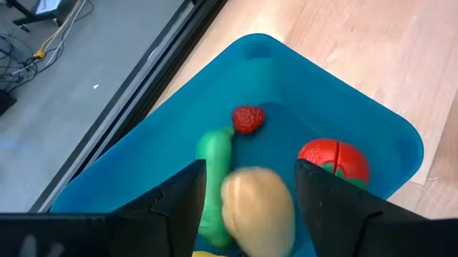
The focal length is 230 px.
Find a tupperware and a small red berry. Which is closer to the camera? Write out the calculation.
Tupperware: pixel (372, 128), depth ≈ 11.5 cm
Small red berry: pixel (247, 118), depth ≈ 18.4 cm
Comparison: 11.5 < 18.4
Closer to the camera: tupperware
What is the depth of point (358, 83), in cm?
18.6
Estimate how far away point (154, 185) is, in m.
0.203
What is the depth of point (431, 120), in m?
0.158
